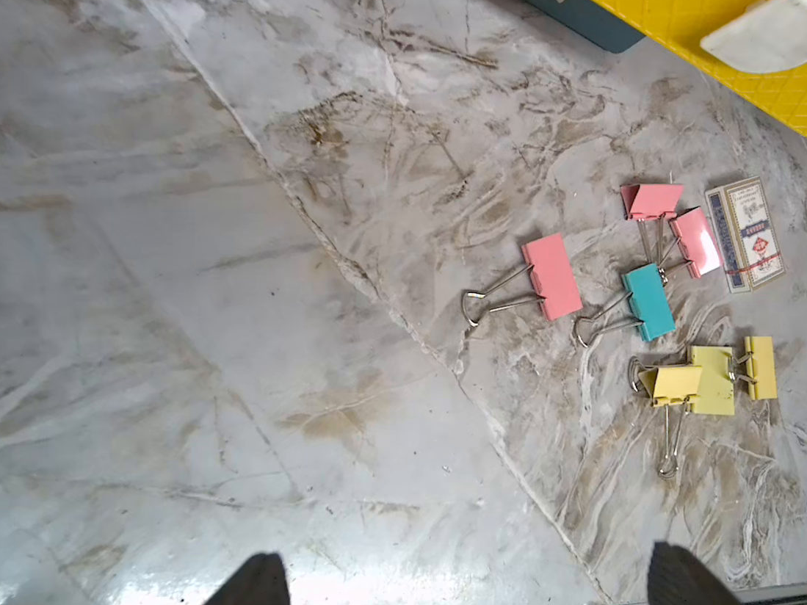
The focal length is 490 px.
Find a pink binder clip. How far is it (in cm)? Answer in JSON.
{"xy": [554, 278], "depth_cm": 32.3}
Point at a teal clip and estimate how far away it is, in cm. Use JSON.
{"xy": [642, 281], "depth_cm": 36.6}
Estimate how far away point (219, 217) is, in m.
0.243
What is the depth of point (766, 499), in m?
0.435
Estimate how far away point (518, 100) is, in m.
0.342
